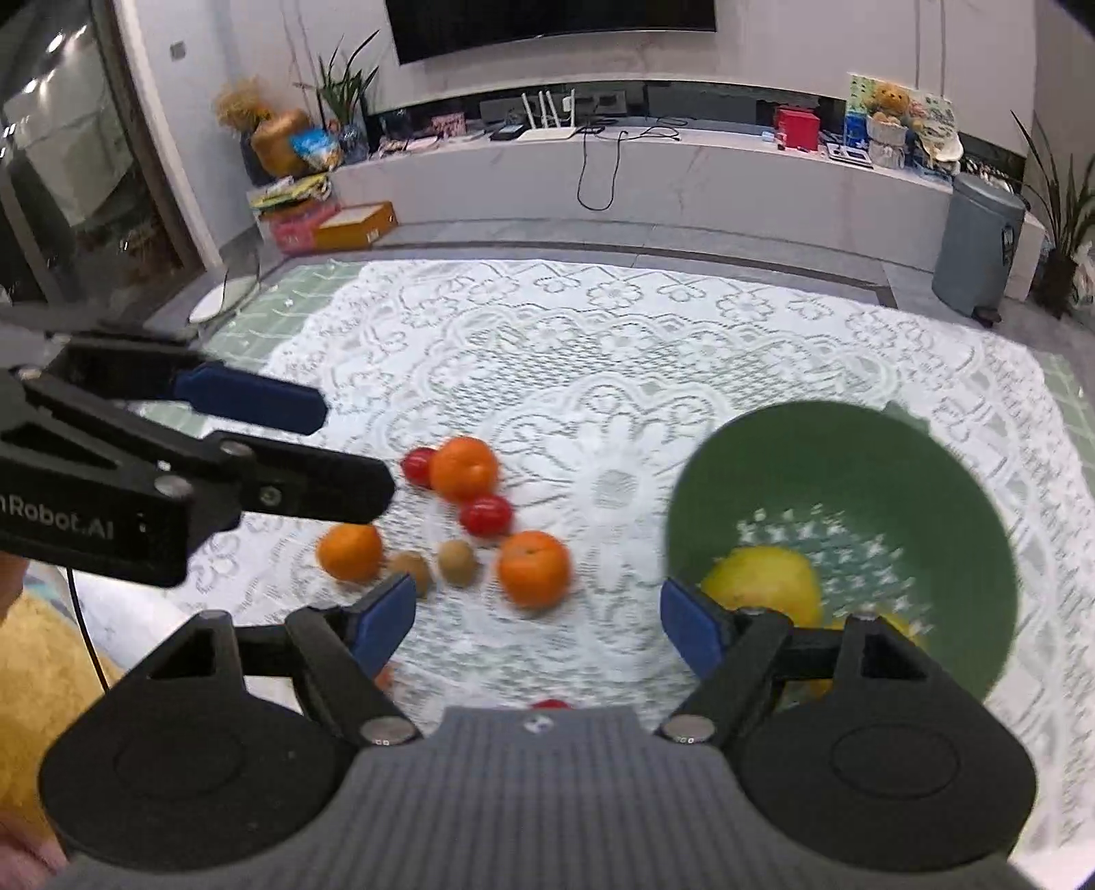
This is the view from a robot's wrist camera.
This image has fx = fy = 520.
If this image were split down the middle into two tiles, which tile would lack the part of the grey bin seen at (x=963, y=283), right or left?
Left
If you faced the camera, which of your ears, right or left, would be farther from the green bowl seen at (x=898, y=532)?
Right
